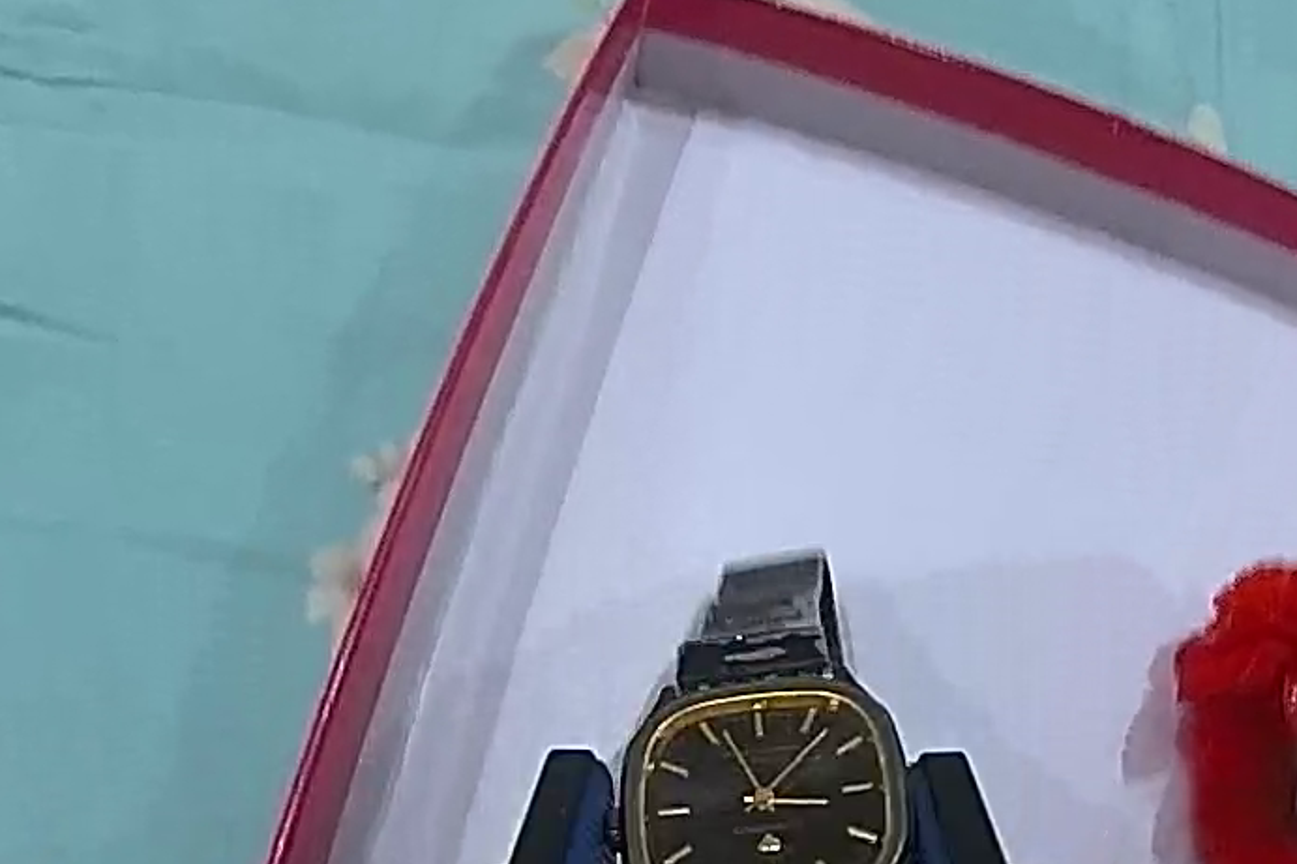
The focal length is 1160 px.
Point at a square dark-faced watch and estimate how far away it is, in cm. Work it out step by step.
Position in the image: (761, 778)
Edge pixels: (620, 804), (903, 757)
Span in the image = sqrt((903 - 620)^2 + (804 - 757)^2) = 287 px
Physical span ≈ 2.9 cm
Distance from the camera = focal length * physical span / span in the image = 1160 * 2.9 / 287 = 11.7 cm
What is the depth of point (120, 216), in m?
0.178
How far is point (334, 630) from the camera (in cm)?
15.6
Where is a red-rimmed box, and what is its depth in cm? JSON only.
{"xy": [812, 278], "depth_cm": 20.7}
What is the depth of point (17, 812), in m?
0.131
